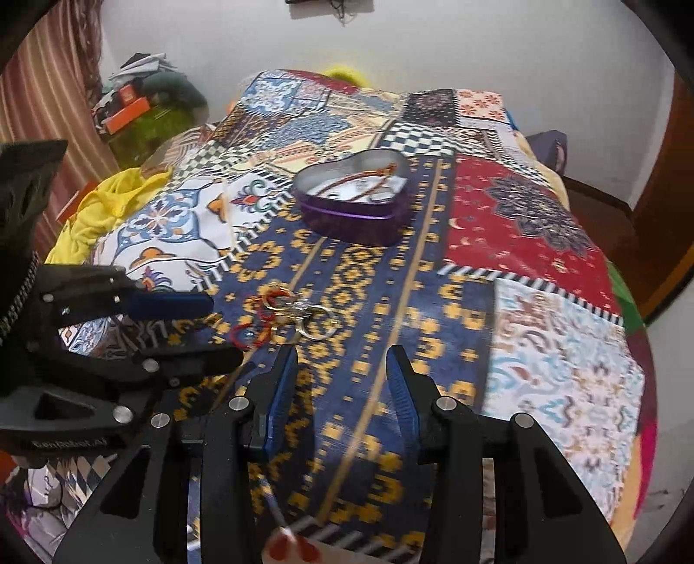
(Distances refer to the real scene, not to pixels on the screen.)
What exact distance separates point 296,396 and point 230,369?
1.40 inches

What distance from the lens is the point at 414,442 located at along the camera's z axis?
6.8cm

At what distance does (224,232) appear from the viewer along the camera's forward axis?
0.223 m

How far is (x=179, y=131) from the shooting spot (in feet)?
4.173

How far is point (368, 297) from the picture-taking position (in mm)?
155

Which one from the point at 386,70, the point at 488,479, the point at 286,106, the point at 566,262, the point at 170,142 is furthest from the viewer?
the point at 386,70

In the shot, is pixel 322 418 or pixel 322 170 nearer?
pixel 322 418

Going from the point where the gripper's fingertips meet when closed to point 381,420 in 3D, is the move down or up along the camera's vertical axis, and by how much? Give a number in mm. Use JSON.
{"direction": "down", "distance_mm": 23}

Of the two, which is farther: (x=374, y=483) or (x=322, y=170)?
(x=322, y=170)

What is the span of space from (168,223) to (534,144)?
1.483 m

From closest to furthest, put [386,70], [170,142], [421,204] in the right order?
[421,204] → [170,142] → [386,70]

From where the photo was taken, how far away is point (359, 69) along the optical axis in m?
1.022

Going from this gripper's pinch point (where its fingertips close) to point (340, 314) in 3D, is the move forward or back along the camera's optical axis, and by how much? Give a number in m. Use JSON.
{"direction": "forward", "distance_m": 0.023}

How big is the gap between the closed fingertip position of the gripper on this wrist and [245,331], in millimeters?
62

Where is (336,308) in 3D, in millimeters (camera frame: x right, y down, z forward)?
(-1, 12, 156)

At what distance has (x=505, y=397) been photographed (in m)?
0.098

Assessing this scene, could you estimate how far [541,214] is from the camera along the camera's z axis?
178mm

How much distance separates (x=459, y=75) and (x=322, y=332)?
1.429 meters

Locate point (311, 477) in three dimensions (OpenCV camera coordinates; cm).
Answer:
(-1.1, 8.0, 9.1)

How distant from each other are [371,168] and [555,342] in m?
0.196

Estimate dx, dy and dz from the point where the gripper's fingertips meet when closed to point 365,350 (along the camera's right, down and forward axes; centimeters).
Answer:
(1.3, -0.4, 0.6)

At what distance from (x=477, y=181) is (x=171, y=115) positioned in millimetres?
1778

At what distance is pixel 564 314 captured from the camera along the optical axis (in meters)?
0.116

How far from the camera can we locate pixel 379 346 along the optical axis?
13.4cm

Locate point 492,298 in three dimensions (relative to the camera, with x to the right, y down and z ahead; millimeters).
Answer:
(86, 7, 133)

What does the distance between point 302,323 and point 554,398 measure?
0.470 ft
